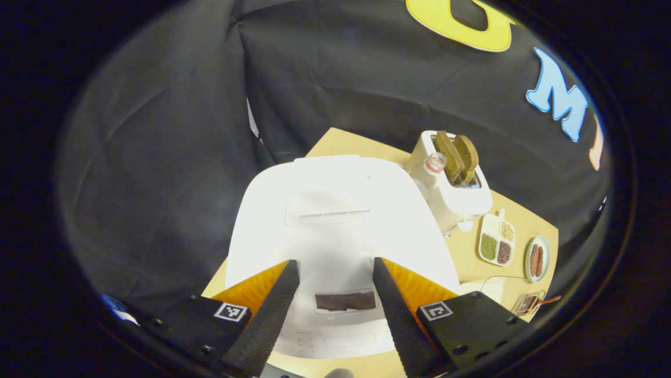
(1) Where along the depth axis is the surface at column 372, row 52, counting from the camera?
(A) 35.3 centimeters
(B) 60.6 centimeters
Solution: (A) 35.3 centimeters
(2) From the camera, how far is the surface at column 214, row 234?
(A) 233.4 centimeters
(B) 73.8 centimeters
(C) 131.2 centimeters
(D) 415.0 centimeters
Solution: (B) 73.8 centimeters
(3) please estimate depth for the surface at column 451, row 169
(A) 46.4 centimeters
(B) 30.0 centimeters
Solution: (B) 30.0 centimeters
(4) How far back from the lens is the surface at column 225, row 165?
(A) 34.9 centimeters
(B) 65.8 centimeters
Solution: (B) 65.8 centimeters
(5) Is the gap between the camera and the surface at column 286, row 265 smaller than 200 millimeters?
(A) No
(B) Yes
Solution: (B) Yes
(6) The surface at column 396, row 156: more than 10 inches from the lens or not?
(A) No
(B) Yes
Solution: (B) Yes
